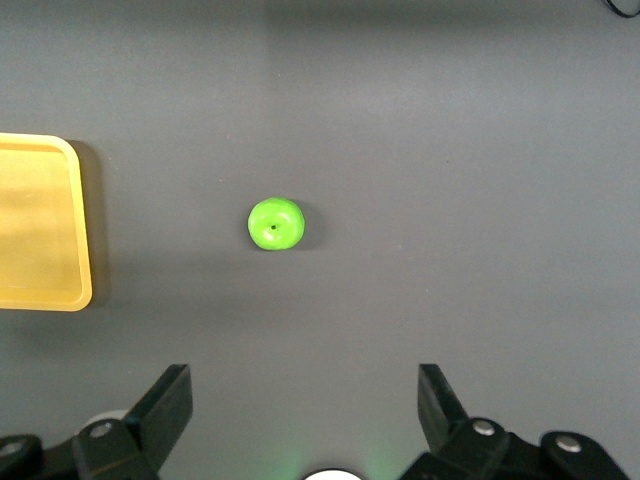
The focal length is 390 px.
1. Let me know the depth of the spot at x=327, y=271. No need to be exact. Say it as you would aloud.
Sixty-two centimetres
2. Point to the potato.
Not found
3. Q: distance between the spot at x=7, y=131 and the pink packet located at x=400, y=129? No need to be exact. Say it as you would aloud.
Pink packet not found
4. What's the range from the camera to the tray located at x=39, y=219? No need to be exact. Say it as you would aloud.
Fifty-nine centimetres
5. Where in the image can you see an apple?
x=275, y=223
